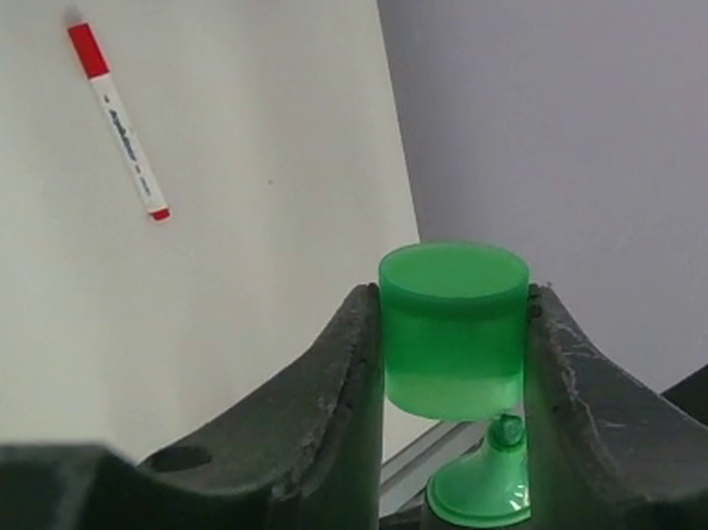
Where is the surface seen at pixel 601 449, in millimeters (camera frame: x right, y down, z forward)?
(24, 18, 74)

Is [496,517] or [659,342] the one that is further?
[659,342]

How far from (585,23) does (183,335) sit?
0.40m

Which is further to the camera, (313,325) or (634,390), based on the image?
(313,325)

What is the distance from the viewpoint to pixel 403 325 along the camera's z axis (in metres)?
0.13

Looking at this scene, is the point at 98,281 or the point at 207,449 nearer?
the point at 207,449

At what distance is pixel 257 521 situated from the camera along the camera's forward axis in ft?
0.17

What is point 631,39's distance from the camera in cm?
61.7

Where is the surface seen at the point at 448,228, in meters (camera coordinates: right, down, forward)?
(0.094, -0.036, 0.772)

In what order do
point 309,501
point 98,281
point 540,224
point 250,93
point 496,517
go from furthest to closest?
point 540,224 → point 250,93 → point 98,281 → point 496,517 → point 309,501

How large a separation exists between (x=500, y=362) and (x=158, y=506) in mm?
97

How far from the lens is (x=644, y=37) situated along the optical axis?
61.1 centimetres

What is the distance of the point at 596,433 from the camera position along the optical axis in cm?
8.0

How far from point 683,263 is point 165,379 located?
415mm

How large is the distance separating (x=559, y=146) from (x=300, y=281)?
10.19 inches

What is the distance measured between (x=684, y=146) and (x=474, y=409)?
1.798 ft

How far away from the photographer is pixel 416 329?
13.3 centimetres

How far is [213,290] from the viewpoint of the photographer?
1.788ft

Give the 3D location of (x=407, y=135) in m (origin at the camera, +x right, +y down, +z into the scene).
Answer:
(0.054, -0.127, 0.771)

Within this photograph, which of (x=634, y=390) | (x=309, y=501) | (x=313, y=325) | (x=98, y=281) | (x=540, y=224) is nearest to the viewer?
(x=309, y=501)

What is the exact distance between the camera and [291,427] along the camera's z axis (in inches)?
3.40

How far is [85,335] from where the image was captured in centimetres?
47.6

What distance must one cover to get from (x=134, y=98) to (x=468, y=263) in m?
0.41
